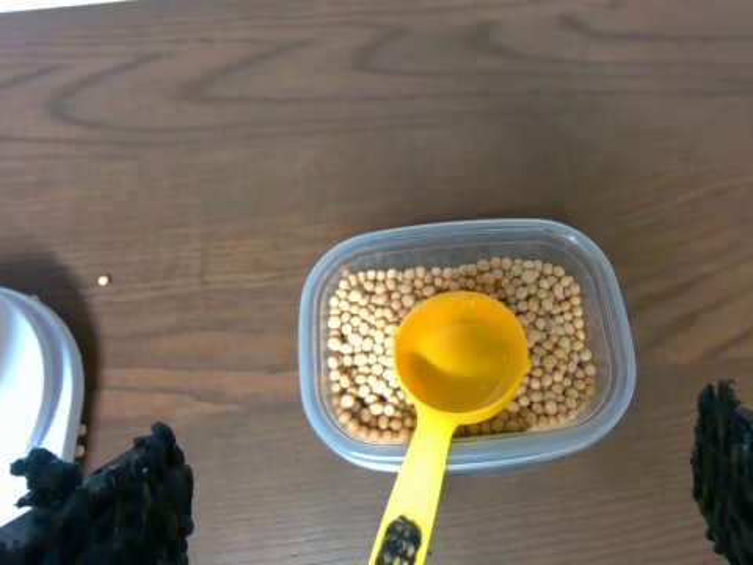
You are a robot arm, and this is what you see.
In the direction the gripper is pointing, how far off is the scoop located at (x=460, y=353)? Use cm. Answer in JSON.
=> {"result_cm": 14.5}
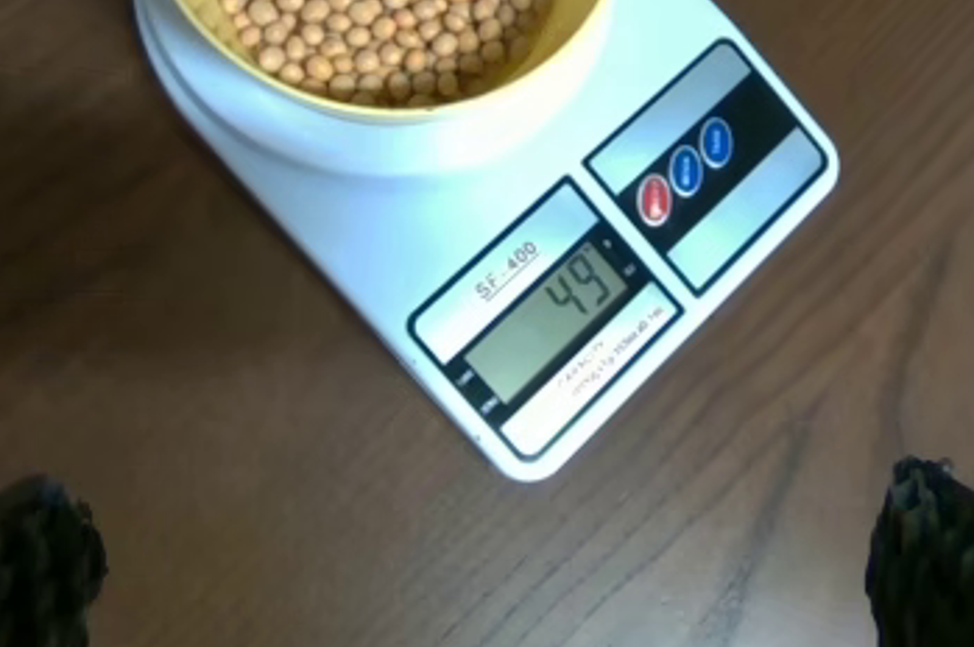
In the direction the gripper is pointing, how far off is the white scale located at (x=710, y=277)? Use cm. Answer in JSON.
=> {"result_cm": 17.3}
